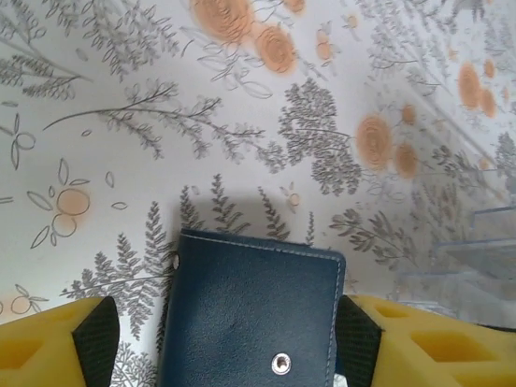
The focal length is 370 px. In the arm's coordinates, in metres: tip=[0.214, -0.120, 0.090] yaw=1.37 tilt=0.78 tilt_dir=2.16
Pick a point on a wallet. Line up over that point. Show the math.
Wallet: at (250, 333)
Where the gripper would land: (122, 269)
Offset right in the image ≈ 0.047 m
Offset up in the image ≈ -0.028 m
Image right, in the arm's axes = (cos(yaw), sin(yaw)) = (cos(1.37), sin(1.37)) = (0.199, 0.980)
Image up, in the arm's axes = (-sin(yaw), cos(yaw)) = (-0.980, 0.199)
Move = offset right * image right + offset up * image up = 0.047 * (0.199, 0.980) + (-0.028) * (-0.980, 0.199) = (0.037, 0.040) m
Target = tip + move = (0.214, -0.120) + (0.037, 0.040) = (0.251, -0.080) m
Length of the move = sqrt(0.037^2 + 0.040^2) = 0.054 m
Already lined up (within 0.02 m)? 0.054 >= 0.02, so no
